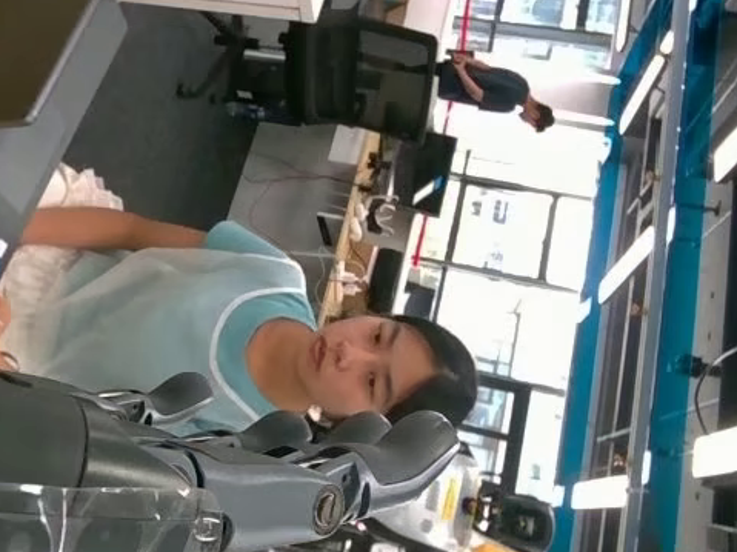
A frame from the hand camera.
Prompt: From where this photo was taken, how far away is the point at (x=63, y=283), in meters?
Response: 0.961 m.

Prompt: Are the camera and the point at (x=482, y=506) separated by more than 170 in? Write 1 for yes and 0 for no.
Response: 0

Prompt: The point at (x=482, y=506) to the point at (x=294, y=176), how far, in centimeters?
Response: 167.3 cm.

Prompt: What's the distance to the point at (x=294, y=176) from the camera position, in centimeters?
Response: 301.3 cm.

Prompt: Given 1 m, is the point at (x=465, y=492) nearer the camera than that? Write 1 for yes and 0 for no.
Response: 0

